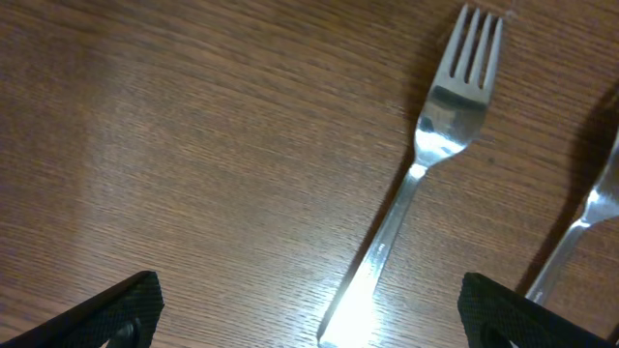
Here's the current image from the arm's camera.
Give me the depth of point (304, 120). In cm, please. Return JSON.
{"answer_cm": 14.8}

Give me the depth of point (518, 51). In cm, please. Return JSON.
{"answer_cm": 14.0}

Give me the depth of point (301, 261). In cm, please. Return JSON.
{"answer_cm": 16.8}

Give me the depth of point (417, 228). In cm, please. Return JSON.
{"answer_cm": 16.2}

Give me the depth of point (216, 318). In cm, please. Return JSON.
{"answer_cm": 17.7}

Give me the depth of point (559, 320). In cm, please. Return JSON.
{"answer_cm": 6.4}

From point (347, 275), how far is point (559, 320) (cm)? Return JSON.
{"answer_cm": 11.3}

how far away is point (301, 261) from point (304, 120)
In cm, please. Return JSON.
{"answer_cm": 7.5}

